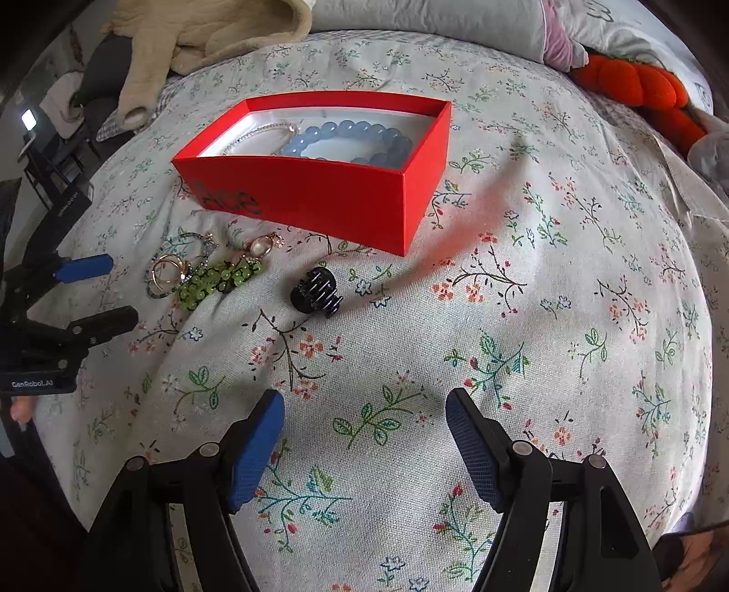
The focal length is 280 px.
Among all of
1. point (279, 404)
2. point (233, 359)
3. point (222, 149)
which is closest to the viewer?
point (279, 404)

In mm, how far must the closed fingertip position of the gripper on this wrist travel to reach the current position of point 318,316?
47

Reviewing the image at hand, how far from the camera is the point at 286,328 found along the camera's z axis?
14.0 cm

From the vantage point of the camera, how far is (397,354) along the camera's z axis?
0.130m

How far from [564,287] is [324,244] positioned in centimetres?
14.8

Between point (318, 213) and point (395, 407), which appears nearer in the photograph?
point (395, 407)

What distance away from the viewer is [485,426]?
8.3 centimetres

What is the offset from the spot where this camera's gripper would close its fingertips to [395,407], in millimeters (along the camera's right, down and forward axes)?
(12, 2, -9)

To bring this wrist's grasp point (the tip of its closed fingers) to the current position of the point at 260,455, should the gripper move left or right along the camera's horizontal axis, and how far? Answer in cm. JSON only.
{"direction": "left", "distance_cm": 3.7}

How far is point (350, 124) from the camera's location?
0.478 ft

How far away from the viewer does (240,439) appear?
0.077 meters

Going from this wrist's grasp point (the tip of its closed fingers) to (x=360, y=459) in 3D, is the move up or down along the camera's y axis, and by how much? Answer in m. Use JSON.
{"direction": "down", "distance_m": 0.021}

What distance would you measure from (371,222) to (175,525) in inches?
7.41

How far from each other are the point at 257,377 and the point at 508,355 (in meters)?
0.123

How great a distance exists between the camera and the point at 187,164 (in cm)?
14.3

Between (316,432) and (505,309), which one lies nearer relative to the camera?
(316,432)

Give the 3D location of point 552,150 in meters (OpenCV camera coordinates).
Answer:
(0.180, -0.164, 0.189)

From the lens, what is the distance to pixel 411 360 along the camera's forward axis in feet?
0.424

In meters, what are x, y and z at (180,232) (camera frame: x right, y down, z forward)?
(-0.149, -0.071, 0.182)

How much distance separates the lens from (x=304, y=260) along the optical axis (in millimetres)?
152

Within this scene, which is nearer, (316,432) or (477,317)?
(316,432)

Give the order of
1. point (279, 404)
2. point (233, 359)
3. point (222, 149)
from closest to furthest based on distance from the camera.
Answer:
1. point (279, 404)
2. point (233, 359)
3. point (222, 149)

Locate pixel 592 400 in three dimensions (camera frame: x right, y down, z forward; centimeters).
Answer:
(12.3, 4.3, 11.1)

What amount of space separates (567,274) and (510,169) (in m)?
0.096

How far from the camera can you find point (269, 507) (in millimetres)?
97

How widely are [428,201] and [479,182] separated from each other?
0.169ft

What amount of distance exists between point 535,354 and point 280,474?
0.434 ft
